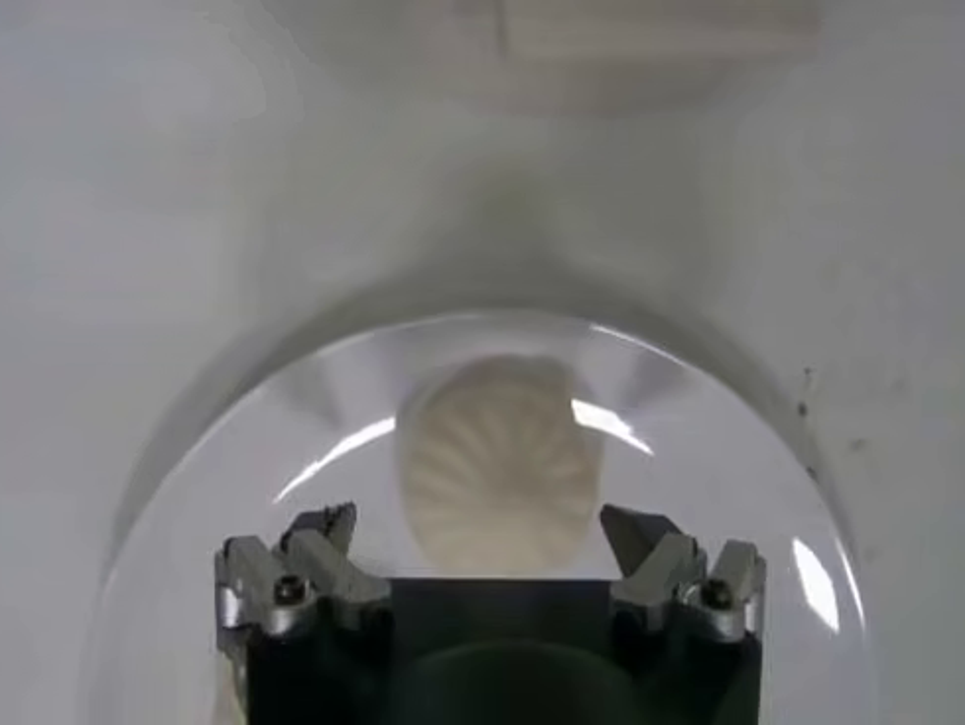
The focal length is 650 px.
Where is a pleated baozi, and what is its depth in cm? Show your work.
Location: (499, 467)
Edges: (398, 465), (601, 465)
Size in the image = 601 - 398 = 203 px
Physical size: about 8.6 cm
Depth = focal length * physical size / size in the image = 650 * 8.6 / 203 = 27.5 cm
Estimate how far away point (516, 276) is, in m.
0.279
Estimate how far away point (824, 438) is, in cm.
29.1
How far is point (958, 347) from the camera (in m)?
0.296
